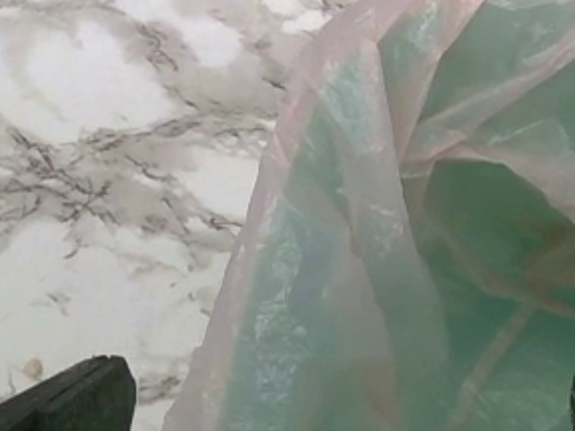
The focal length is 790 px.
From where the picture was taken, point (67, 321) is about 47.6 centimetres away.
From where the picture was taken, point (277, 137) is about 19.6 centimetres away.
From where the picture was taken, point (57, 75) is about 52.6 centimetres away.
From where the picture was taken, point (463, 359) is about 39.5 centimetres away.
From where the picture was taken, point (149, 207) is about 48.8 centimetres away.
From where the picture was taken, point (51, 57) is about 53.1 centimetres away.
